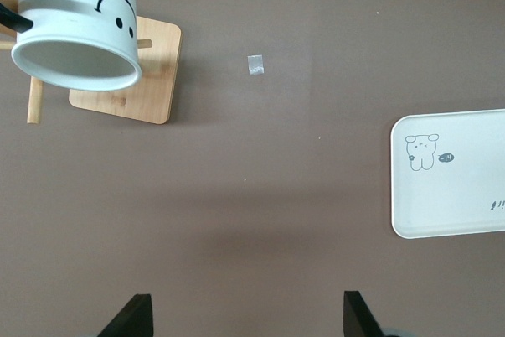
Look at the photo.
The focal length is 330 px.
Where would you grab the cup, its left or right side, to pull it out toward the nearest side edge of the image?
left
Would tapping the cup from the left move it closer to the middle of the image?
yes
